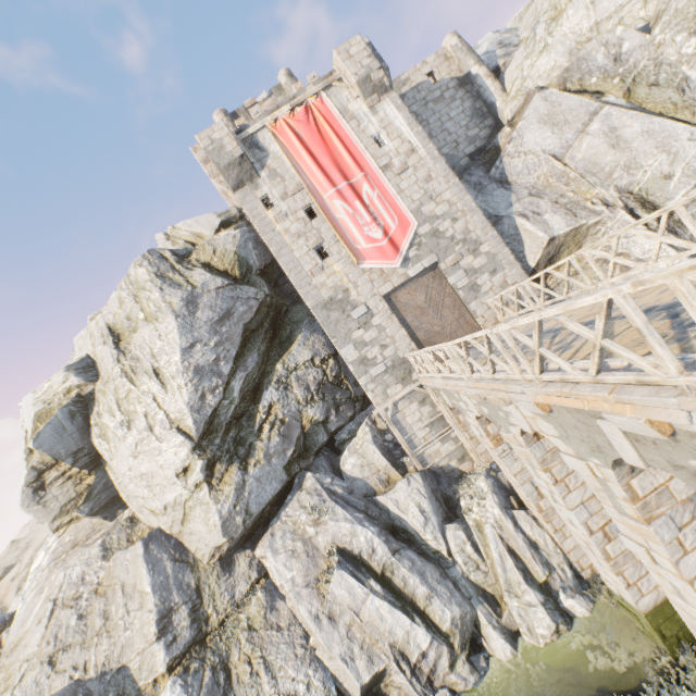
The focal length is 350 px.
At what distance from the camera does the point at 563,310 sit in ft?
13.2

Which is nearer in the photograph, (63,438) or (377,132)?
(377,132)

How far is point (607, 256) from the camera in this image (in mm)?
8383

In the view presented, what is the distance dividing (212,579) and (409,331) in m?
13.5

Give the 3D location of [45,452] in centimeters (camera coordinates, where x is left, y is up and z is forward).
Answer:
(1501, -520, 1725)

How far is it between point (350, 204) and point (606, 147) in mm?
11386

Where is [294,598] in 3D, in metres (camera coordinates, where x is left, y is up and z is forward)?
(2.00, -9.30, 12.91)

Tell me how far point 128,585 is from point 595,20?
108 feet

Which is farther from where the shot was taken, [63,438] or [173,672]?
[63,438]

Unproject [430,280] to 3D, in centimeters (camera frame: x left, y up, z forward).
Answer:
(-378, 312, 1600)

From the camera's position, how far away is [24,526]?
58188 mm

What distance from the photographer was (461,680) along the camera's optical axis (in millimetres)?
11078

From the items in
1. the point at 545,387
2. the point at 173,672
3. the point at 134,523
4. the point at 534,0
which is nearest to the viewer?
the point at 545,387

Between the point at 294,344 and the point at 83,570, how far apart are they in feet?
47.3

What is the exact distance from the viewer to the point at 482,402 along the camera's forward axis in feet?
32.6

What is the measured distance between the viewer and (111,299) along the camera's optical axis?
61.4 ft

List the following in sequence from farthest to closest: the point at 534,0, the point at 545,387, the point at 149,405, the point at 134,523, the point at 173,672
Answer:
the point at 534,0 > the point at 134,523 > the point at 149,405 > the point at 173,672 > the point at 545,387

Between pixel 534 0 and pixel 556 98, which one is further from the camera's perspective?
pixel 534 0

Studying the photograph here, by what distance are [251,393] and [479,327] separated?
35.4 feet

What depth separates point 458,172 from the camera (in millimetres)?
19297

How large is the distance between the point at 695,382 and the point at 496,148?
775 inches

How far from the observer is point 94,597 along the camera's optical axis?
1528 centimetres

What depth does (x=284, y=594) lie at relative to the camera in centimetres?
1375
